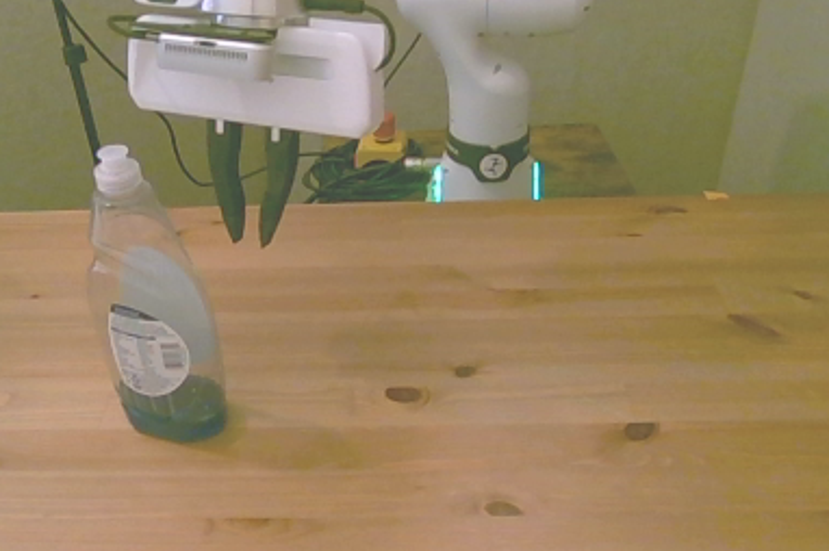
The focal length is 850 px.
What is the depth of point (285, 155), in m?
0.636
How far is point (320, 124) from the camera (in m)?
0.611
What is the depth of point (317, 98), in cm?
60.5
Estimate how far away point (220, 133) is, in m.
0.649
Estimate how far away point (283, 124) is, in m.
0.629
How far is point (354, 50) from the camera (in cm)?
58.4
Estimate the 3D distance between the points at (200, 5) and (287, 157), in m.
0.125
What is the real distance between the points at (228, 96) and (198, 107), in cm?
2.9
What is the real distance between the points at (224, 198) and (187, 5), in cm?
14.9
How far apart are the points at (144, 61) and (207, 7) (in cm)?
8.5
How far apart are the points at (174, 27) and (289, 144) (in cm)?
11.9
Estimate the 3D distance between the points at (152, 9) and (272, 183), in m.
0.153
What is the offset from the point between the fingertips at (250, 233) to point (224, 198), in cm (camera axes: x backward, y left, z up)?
1.6, 1.9, 2.7
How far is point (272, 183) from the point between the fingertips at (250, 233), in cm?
5.5
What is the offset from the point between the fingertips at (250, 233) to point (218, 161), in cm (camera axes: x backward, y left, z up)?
2.5, 2.2, 5.5
